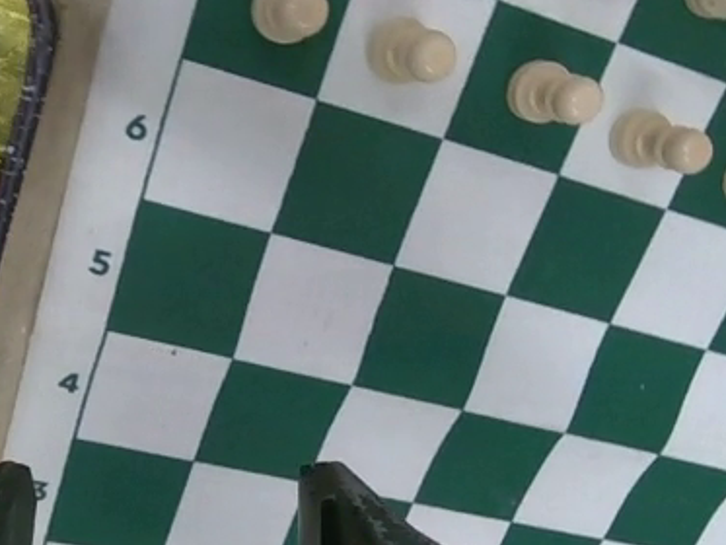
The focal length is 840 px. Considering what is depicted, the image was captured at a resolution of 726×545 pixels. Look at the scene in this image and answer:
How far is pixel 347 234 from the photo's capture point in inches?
9.29

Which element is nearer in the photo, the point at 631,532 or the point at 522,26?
the point at 522,26

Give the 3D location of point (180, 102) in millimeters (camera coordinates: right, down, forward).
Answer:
(-47, -43, 211)

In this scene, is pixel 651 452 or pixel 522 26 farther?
pixel 651 452

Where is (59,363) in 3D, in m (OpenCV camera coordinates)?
(-0.084, 0.025, 0.222)

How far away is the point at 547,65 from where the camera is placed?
232 mm

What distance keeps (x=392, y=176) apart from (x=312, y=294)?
0.04 meters

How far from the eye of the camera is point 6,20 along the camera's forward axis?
7.47 inches

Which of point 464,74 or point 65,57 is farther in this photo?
point 464,74

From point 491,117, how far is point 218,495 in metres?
0.14

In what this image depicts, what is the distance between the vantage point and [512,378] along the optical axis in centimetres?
26.7

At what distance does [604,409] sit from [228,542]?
127 mm

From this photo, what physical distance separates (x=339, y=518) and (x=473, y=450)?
0.16 metres

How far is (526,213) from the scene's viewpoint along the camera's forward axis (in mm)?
250

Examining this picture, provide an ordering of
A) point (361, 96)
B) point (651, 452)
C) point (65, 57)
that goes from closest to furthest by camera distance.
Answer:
point (65, 57) → point (361, 96) → point (651, 452)

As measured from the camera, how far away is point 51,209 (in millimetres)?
210

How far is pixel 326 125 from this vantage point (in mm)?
225

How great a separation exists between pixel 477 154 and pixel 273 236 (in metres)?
0.06

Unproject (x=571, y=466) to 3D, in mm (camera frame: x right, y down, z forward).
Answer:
(67, 64, 284)

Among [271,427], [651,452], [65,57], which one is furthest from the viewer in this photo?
[651,452]

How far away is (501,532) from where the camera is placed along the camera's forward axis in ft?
0.94

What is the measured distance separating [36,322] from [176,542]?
8.5 cm

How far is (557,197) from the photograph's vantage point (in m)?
0.25
